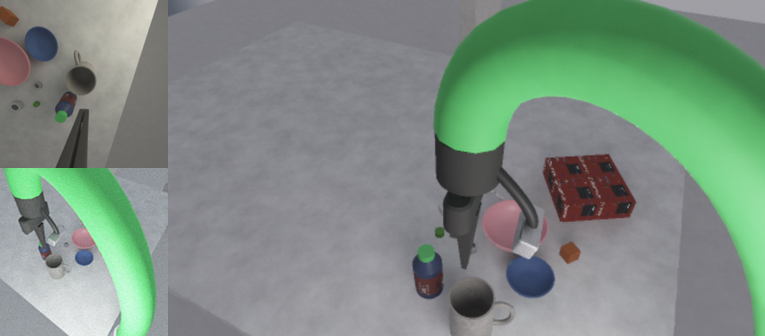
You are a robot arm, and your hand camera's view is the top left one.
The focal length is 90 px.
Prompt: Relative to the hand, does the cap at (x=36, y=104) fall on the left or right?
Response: Left for the cap at (x=36, y=104).

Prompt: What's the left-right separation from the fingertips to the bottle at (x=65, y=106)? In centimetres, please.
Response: Around 7.0 centimetres left.

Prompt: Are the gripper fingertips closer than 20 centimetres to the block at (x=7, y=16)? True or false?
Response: false

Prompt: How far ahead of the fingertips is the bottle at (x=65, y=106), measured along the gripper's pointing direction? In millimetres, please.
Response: I'd say 121 millimetres.

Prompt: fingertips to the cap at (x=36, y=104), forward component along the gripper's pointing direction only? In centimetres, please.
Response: Still 19.3 centimetres.

